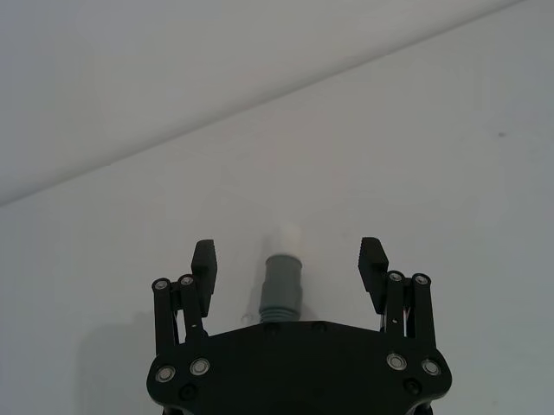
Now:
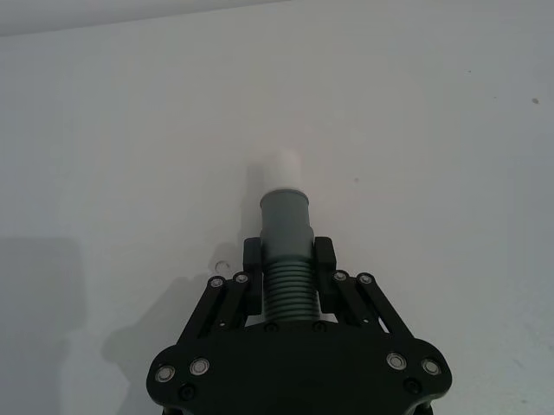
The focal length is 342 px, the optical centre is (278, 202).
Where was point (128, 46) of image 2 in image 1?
[165, 164]
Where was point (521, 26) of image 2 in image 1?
[485, 68]
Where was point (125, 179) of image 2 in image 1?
[171, 266]
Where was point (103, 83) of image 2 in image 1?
[151, 196]
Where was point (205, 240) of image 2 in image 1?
[230, 303]
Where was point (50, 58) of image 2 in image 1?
[115, 185]
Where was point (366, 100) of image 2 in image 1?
[348, 167]
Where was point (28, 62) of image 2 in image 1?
[102, 192]
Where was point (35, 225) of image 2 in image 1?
[115, 308]
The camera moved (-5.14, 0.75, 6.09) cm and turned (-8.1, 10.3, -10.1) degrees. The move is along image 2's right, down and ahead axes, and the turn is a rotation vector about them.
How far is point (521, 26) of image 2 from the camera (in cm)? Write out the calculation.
Same point in image 1: (485, 68)
Lens distortion: small
Corrected for the turn = (485, 68) rotated by (8.1, -10.3, 10.1) degrees = (441, 58)
Shift in x = 441 - 521 = -80 px
Pixels from centre = 441 - 278 = 163 px
Depth = (focal length · move right - pixels from centre · move ahead) / shift = (342 · (-5.14) - 163 · 6.09) / (-80) = (-1757.88 - 992.67) / (-80) = -2750.55 / (-80) = 34.4 cm
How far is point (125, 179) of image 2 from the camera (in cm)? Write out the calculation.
Same point in image 1: (171, 266)
Lens distortion: small
Corrected for the turn = (171, 266) rotated by (8.1, -10.3, 10.1) degrees = (95, 194)
Shift in x = 95 - 125 = -30 px
Pixels from centre = 95 - 278 = -183 px
Depth = (focal length · move right - pixels from centre · move ahead) / shift = (342 · (-5.14) - (-183) · 6.09) / (-30) = (-1757.88 - (-1114.47)) / (-30) = -643.41 / (-30) = 21.4 cm
